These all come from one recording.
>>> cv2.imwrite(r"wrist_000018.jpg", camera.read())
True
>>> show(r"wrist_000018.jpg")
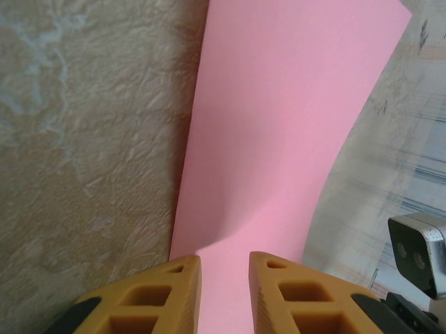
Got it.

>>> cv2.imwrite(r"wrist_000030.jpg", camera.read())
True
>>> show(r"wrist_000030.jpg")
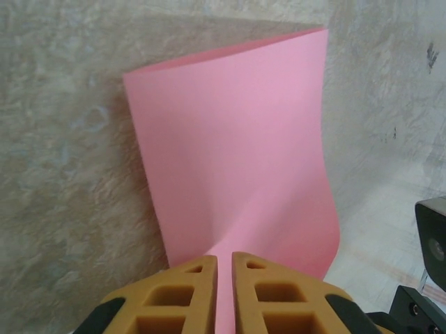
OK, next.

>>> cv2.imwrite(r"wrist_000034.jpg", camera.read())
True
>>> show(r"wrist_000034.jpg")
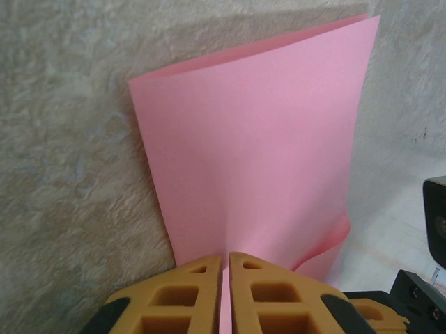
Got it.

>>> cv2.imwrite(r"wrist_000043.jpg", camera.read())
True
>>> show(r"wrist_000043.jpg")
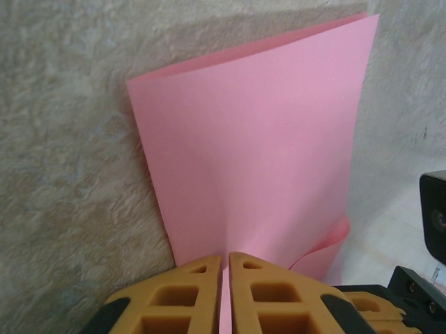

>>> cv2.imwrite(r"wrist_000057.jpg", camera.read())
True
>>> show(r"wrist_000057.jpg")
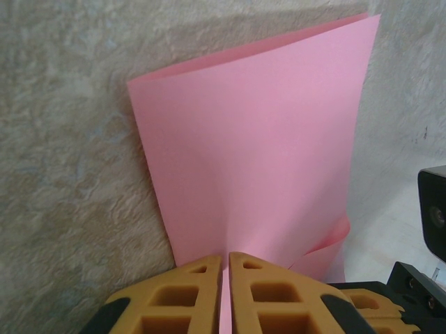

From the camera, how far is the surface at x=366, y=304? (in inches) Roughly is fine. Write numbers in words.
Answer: Five inches.
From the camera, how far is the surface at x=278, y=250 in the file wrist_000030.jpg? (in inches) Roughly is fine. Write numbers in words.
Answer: Five inches.
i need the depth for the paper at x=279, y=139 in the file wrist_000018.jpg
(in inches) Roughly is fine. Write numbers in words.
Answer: Four inches.
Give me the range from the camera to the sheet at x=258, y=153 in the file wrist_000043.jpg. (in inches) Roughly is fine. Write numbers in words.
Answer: Three inches.
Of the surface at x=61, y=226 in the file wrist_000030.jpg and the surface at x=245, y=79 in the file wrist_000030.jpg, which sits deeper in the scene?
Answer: The surface at x=245, y=79 in the file wrist_000030.jpg.
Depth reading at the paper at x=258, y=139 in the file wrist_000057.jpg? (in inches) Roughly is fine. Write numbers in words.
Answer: Three inches.
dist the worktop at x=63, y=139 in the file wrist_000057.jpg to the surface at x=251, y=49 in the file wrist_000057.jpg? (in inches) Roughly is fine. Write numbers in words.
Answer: Two inches.
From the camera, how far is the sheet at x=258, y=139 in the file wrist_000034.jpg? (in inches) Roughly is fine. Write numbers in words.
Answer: Three inches.
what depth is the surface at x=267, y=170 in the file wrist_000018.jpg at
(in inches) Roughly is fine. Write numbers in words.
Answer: Four inches.
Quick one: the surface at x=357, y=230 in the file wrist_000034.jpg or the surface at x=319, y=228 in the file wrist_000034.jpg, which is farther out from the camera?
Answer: The surface at x=357, y=230 in the file wrist_000034.jpg.
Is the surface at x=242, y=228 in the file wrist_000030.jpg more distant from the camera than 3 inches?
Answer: Yes.
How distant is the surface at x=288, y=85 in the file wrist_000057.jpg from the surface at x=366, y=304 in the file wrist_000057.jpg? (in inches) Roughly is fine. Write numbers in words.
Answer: Four inches.
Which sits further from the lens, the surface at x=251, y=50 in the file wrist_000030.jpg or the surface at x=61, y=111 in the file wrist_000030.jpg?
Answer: The surface at x=251, y=50 in the file wrist_000030.jpg.
